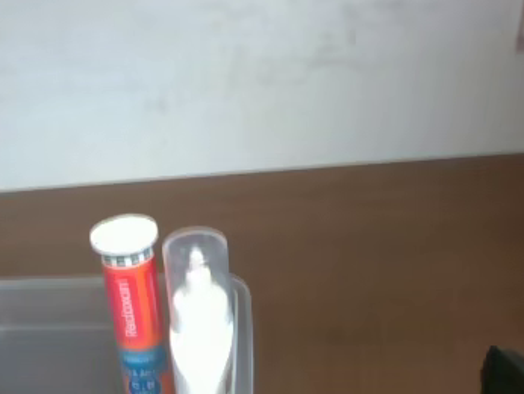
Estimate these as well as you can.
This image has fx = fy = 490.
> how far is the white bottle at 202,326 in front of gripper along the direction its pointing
The white bottle at 202,326: 110 millimetres.
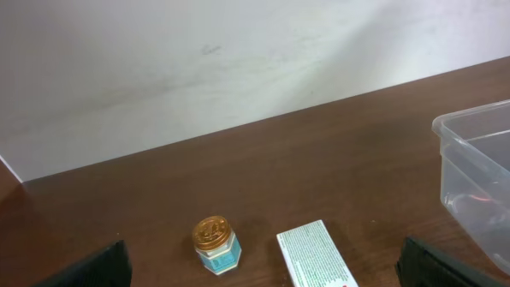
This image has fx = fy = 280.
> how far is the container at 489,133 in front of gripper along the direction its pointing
The container at 489,133: 190 millimetres.
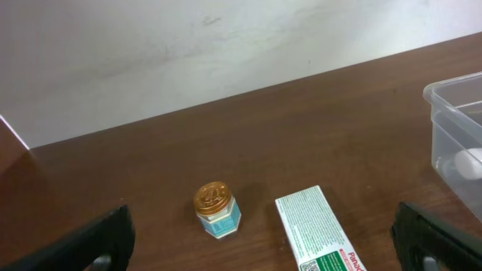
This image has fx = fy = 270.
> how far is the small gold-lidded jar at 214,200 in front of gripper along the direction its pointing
The small gold-lidded jar at 214,200: 144 millimetres.
